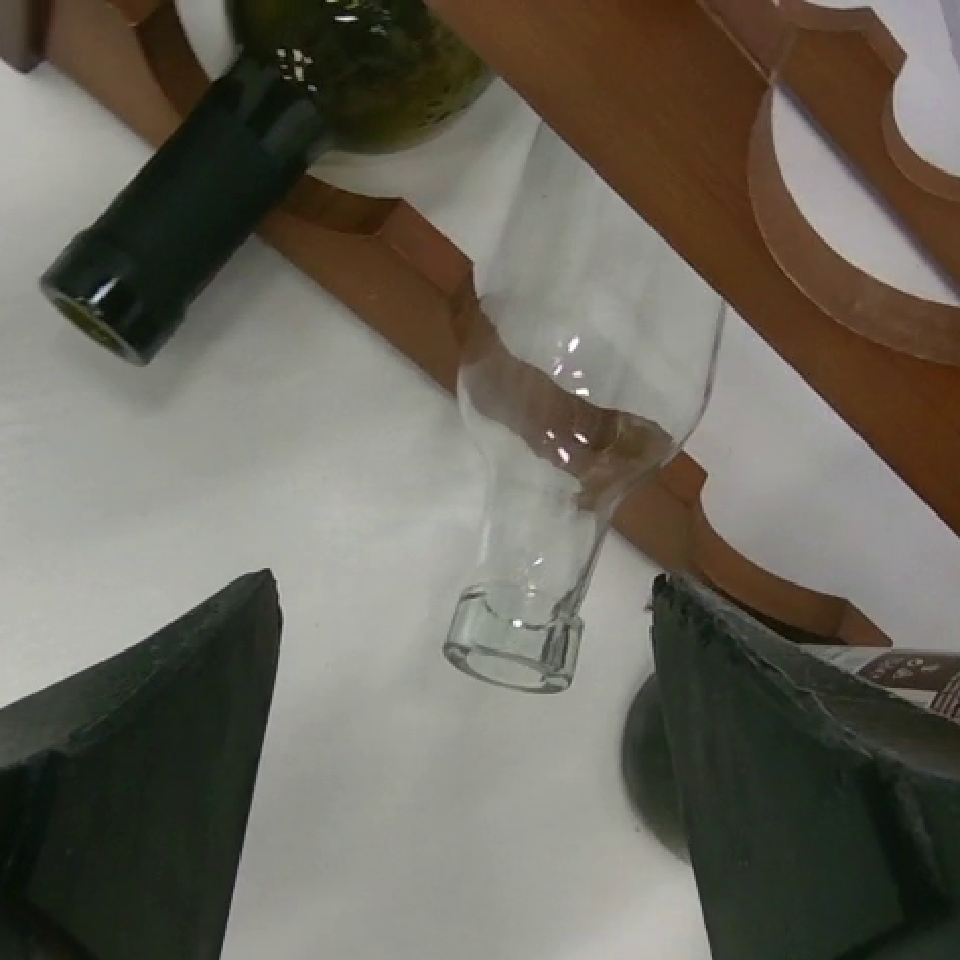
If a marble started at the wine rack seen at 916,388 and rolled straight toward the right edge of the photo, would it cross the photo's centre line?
no
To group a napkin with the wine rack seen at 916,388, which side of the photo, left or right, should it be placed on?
right
